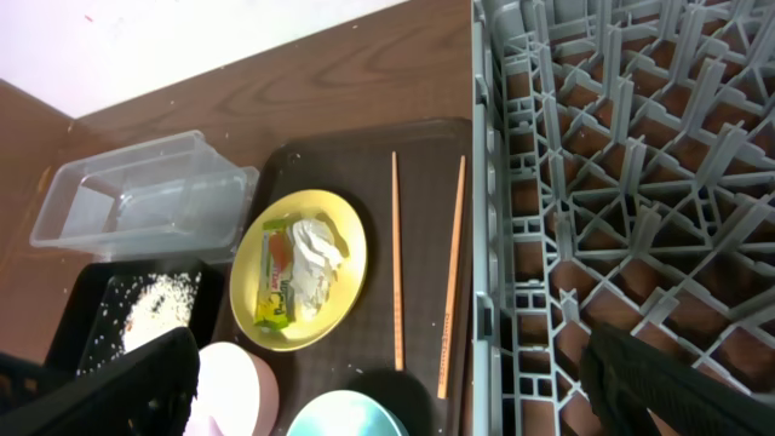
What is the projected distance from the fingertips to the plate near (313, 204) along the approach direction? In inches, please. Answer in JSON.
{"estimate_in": 14.5}
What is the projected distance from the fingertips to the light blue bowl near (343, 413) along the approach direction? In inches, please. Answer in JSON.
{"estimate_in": 6.8}
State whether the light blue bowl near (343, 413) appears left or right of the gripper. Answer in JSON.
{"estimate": "left"}
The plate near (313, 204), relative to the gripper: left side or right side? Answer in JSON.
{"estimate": "left"}
